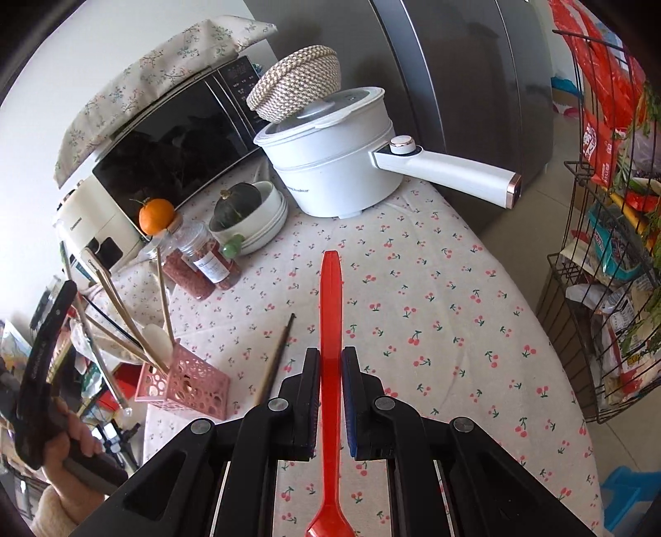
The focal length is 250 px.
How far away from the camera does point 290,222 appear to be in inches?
19.07

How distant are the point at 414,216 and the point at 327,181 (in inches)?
5.68

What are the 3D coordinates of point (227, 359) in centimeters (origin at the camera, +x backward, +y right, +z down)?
(-34.0, -15.4, 10.0)

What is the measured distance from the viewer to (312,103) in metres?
0.331

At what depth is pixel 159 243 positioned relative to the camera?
34.2cm

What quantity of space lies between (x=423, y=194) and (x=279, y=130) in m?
0.266

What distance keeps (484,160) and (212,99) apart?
0.647 meters

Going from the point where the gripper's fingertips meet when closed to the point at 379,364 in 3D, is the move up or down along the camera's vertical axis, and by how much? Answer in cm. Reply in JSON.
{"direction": "down", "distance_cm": 4.1}

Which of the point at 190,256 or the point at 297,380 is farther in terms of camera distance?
the point at 190,256

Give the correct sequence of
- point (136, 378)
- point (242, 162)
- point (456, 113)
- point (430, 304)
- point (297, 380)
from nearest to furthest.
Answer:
point (297, 380)
point (430, 304)
point (456, 113)
point (242, 162)
point (136, 378)

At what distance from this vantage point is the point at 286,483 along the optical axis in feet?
0.673

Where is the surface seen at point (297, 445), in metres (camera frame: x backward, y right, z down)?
(-0.063, -0.010, 0.044)

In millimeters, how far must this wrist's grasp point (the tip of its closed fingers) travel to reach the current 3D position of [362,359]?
148

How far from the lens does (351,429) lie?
70 mm

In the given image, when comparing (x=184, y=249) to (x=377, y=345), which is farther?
(x=184, y=249)

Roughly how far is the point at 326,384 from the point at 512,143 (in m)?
0.789

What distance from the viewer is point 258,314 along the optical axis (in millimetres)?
369

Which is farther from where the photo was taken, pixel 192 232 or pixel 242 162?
pixel 242 162

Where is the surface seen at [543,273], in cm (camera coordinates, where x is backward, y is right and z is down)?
(-51.4, 57.0, -4.7)

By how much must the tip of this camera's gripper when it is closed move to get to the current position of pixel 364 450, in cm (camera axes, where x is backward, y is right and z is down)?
(6.6, 0.8, 1.0)

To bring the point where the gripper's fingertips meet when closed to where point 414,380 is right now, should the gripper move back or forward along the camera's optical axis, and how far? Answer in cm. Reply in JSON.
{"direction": "forward", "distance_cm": 10.3}

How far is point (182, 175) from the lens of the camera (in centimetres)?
47.7

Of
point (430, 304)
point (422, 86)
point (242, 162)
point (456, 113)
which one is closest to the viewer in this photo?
point (430, 304)

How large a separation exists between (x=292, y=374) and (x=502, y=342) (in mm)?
236

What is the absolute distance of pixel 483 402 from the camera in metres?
0.189

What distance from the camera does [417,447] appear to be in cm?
5.5

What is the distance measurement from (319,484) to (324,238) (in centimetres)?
35.2
